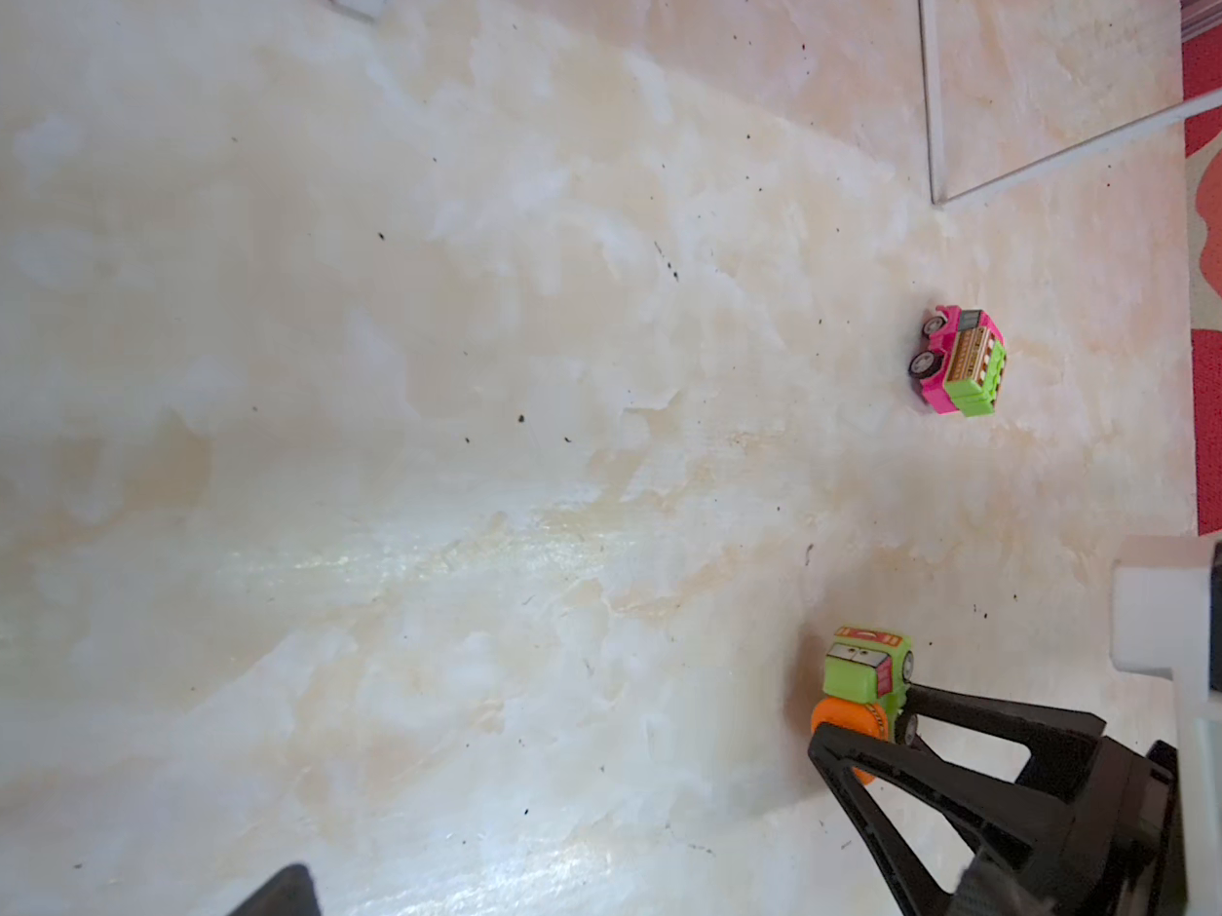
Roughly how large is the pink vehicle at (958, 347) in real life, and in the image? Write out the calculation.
Actual size: about 4.7 cm
Edge pixels: (948, 412), (965, 310)
Apparent size = sqrt((965 - 948)^2 + (412 - 310)^2) = 103 px
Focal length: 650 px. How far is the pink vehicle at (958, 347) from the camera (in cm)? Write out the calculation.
Distance from the camera = focal length * actual size / apparent size = 650 * 4.7 / 103 = 29.7 cm
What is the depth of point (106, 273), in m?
0.139
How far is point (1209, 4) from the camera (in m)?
0.599
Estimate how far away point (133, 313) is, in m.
0.142
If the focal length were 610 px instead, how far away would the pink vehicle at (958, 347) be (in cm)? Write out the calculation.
Distance from the camera = focal length * actual size / apparent size = 610 * 4.7 / 103 = 27.8 cm
